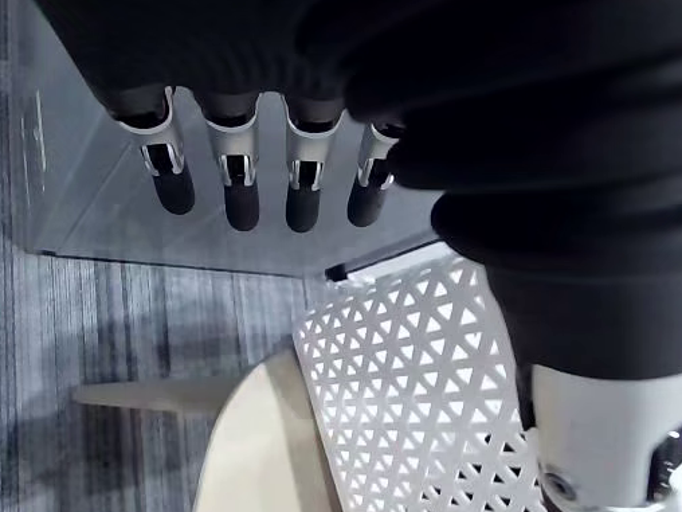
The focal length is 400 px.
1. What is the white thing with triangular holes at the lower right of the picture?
It looks like a white plastic basket with a pattern of triangular cutouts.
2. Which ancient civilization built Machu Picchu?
Machu Picchu was built by the Inca.
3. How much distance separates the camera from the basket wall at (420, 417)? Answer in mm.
The camera sees the basket wall at (420, 417) at a depth of 176 mm.
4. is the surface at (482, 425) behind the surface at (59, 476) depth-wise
no
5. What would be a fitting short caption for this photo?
Robot hand above a white basket
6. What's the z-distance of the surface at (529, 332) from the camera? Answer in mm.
In camera coordinates, the surface at (529, 332) has a depth of 74 mm.
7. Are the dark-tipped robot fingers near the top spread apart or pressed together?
They are spread apart, with gaps between them.
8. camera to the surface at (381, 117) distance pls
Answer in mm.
The camera sees the surface at (381, 117) at a depth of 70 mm.
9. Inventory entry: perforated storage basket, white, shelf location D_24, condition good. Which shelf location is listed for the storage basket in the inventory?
The basket is listed at shelf location D_24.
